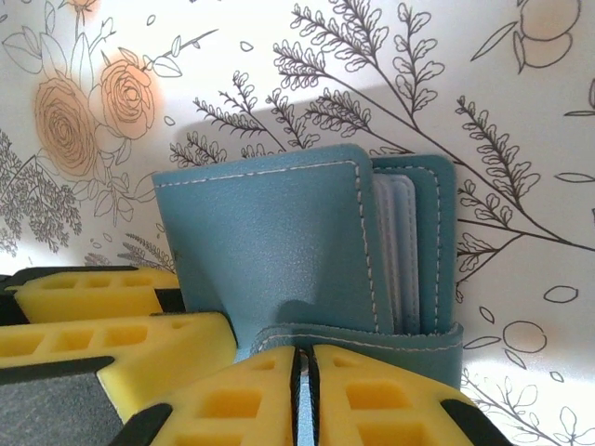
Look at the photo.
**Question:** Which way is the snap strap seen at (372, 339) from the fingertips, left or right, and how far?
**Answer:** It comes to 0.016 m right.

